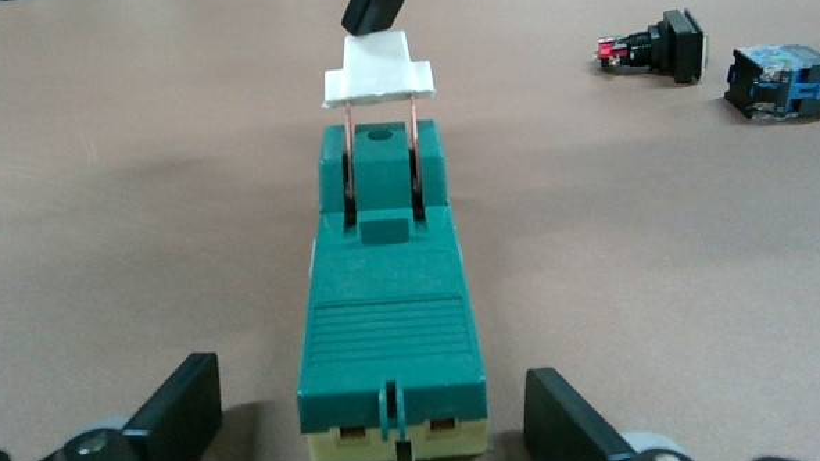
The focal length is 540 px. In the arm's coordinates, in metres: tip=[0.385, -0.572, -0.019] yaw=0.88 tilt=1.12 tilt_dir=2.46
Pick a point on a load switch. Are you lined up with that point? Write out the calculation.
Load switch: at (387, 289)
Spot straight below the gripper: (378, 387)
Offset right in the picture ≈ 0.006 m
Offset up in the picture ≈ -0.001 m
Picture right, in the arm's axes = (cos(yaw), sin(yaw)) = (cos(0.88), sin(0.88)) = (0.637, 0.771)
Picture up, in the arm's axes = (-sin(yaw), cos(yaw)) = (-0.771, 0.637)
Move = offset right * picture right + offset up * picture up = 0.006 * (0.637, 0.771) + (-0.001) * (-0.771, 0.637) = (0.005, 0.004) m
Target = tip + move = (0.385, -0.572) + (0.005, 0.004) = (0.390, -0.568) m
Distance to move = sqrt(0.005^2 + 0.004^2) = 0.006 m
Lined up (within 0.02 m)? 0.006 < 0.02, so yes
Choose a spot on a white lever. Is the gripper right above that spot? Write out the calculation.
White lever: at (378, 71)
Spot straight below the gripper: (378, 387)
Offset right in the picture ≈ 0.003 m
Offset up in the picture ≈ 0.083 m
Picture right, in the arm's axes = (cos(yaw), sin(yaw)) = (cos(0.88), sin(0.88)) = (0.637, 0.771)
Picture up, in the arm's axes = (-sin(yaw), cos(yaw)) = (-0.771, 0.637)
Move = offset right * picture right + offset up * picture up = 0.003 * (0.637, 0.771) + 0.083 * (-0.771, 0.637) = (-0.062, 0.055) m
Target = tip + move = (0.385, -0.572) + (-0.062, 0.055) = (0.323, -0.517) m
Distance to move = sqrt((-0.062)^2 + 0.055^2) = 0.083 m
Lined up (within 0.02 m)? 0.083 >= 0.02, so no
